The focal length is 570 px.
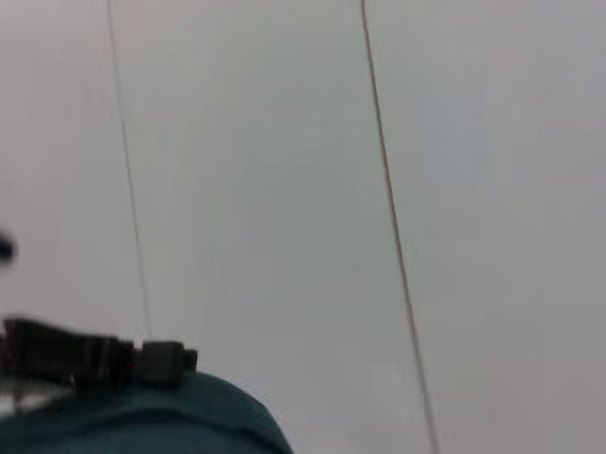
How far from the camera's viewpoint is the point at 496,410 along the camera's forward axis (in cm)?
43.5

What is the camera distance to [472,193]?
434mm

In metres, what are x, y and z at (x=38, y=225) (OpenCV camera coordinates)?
(-0.363, -0.004, 0.775)

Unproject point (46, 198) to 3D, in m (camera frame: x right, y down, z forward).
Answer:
(-0.345, -0.040, 0.761)

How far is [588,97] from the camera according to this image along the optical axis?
38.1cm

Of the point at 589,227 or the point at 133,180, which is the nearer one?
the point at 589,227

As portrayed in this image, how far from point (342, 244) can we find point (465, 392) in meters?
0.158

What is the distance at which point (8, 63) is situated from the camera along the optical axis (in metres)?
0.798

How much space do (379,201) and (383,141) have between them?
5.1cm

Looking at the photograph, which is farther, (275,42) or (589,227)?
(275,42)

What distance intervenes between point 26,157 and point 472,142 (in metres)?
0.614

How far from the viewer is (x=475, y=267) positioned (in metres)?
0.437

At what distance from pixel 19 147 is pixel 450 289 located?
2.063 feet

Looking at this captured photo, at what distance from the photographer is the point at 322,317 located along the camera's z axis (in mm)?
524

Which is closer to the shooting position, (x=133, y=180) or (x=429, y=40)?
(x=429, y=40)

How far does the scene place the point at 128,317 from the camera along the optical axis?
26.80 inches

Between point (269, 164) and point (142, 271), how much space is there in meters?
0.223

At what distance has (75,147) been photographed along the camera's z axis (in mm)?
721

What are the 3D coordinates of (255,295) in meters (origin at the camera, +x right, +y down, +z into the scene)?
(-0.054, 0.066, 0.567)

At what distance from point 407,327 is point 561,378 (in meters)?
0.121

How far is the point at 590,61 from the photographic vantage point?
377 millimetres
